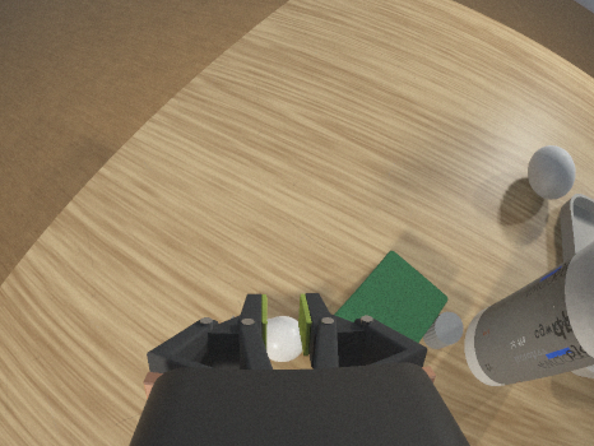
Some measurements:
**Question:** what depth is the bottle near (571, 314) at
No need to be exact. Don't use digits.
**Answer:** Six inches

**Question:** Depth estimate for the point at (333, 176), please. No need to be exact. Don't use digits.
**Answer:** Twelve inches

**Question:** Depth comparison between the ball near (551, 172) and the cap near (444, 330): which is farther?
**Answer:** The ball

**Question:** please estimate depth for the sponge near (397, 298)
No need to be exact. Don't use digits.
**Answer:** Nine inches

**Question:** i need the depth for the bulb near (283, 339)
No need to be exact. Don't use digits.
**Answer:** Eight inches

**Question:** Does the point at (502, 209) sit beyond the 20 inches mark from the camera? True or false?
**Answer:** False

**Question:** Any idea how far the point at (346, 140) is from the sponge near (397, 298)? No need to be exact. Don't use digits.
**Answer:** Seven inches

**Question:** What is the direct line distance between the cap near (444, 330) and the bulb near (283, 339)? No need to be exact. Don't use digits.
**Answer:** Five inches

